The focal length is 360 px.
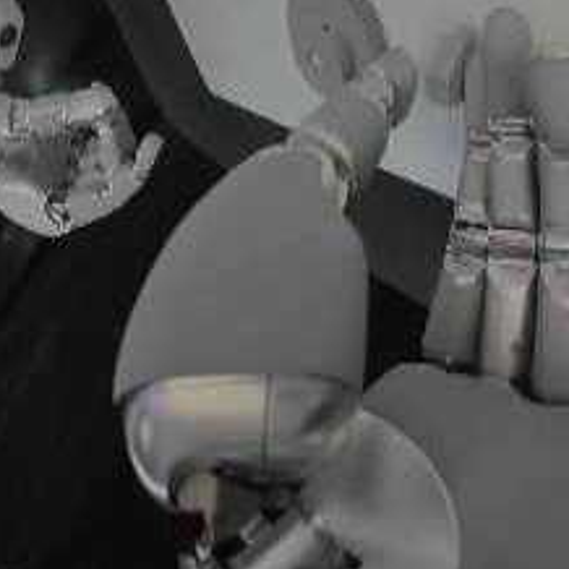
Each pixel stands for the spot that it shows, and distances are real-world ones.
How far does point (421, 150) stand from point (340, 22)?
71 millimetres

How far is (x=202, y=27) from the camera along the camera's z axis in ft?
0.916

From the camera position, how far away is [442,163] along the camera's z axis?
0.541ft

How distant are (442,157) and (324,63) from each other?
0.233 feet

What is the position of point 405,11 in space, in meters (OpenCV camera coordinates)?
(0.046, -0.090, 0.122)

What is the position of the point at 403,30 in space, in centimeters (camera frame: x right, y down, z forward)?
(4.7, -8.7, 12.9)

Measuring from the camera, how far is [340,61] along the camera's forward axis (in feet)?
0.464

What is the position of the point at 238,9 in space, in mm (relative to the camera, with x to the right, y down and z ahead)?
(-40, -145, 216)

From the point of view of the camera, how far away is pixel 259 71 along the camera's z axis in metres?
0.254

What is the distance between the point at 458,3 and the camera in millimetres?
103

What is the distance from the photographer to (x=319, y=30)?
14.3 centimetres

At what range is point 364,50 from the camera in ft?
0.445

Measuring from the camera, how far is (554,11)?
0.077 metres

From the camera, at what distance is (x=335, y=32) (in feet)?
0.450
